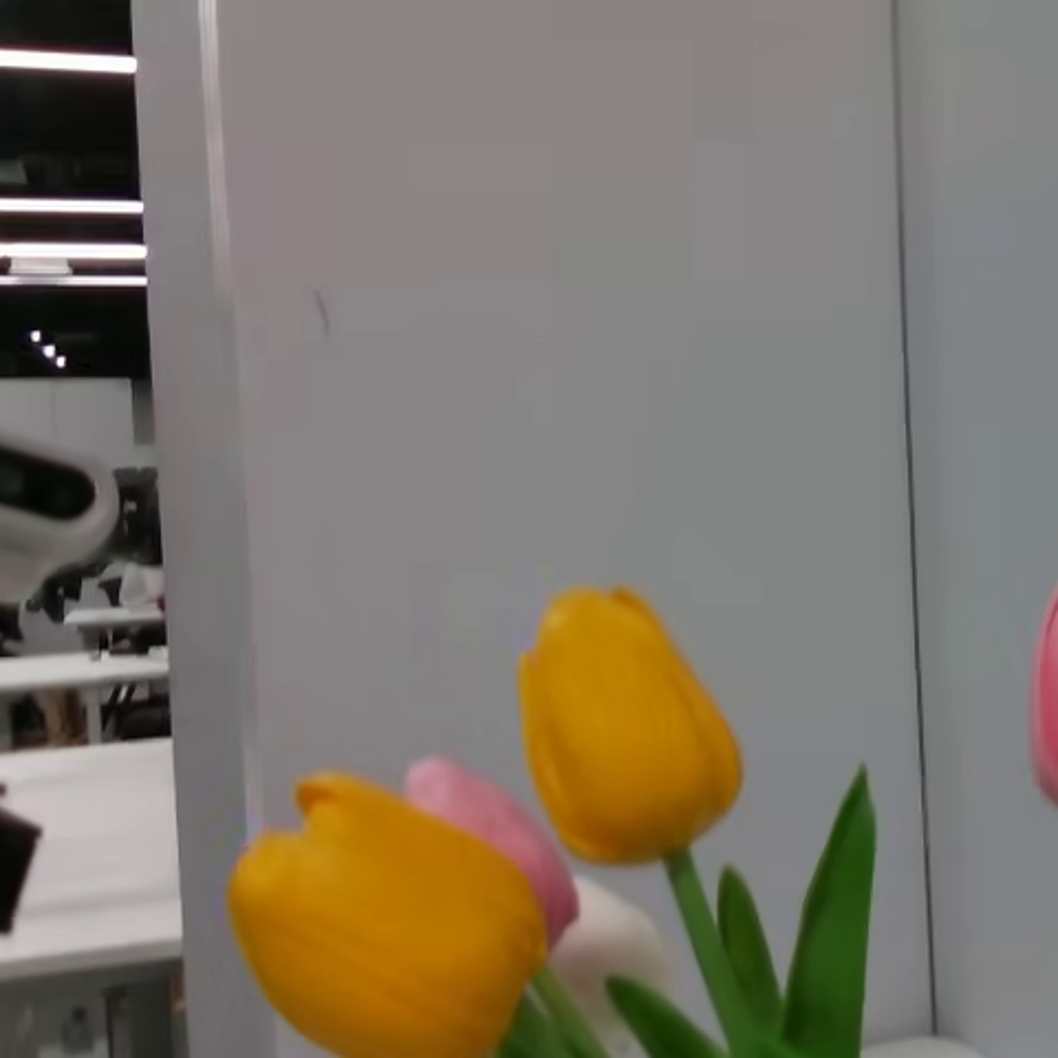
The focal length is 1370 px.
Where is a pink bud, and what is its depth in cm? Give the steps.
Pixel: (450, 792)
Opposite edges: (424, 761), (573, 917)
Span in the image = √((573 - 424)² + (917 - 761)²) = 216 px
True span ≈ 4.1 cm
Distance = focal length × true span / span in the image = 1370 × 4.1 / 216 = 26.0 cm
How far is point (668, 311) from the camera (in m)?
0.764
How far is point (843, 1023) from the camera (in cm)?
21.0
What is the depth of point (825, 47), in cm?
78.9
